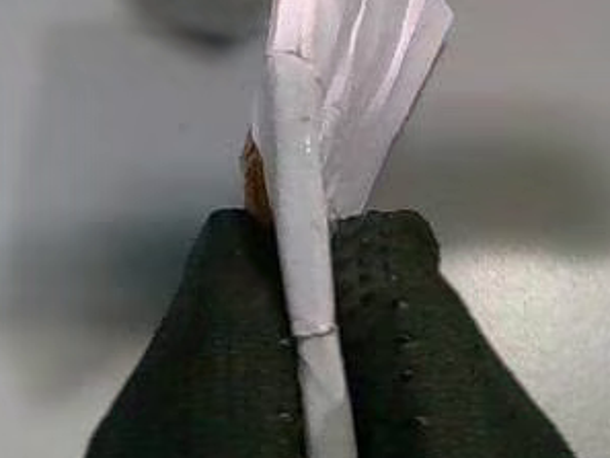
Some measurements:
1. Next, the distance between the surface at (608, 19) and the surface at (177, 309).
About 9.8 centimetres apart.
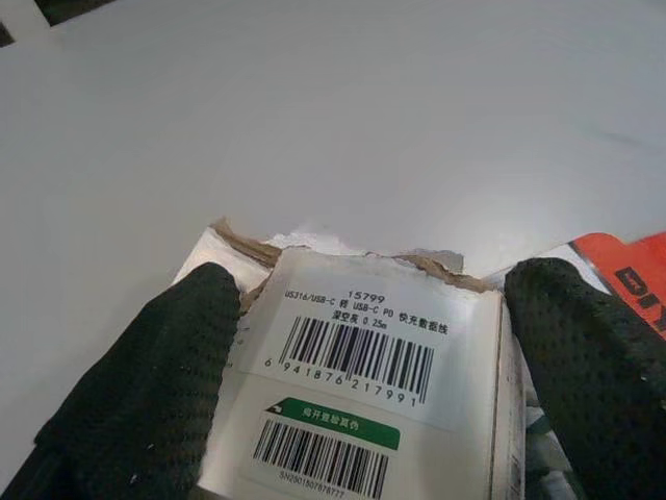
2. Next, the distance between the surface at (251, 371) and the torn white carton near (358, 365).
About 2.3 centimetres apart.
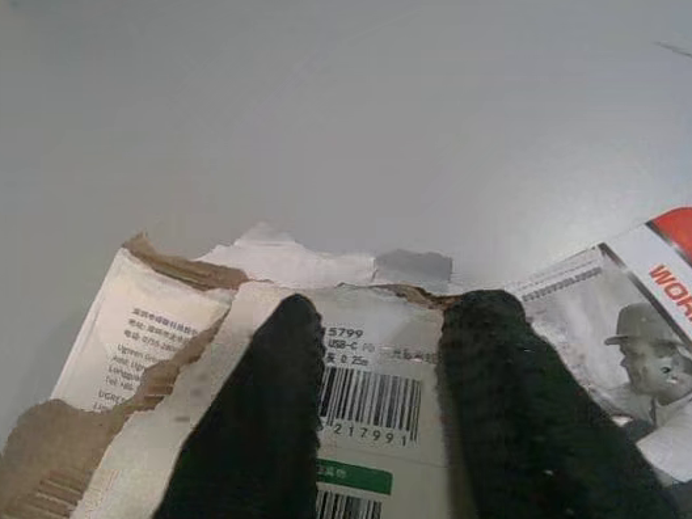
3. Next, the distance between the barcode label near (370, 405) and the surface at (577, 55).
About 16.5 centimetres apart.
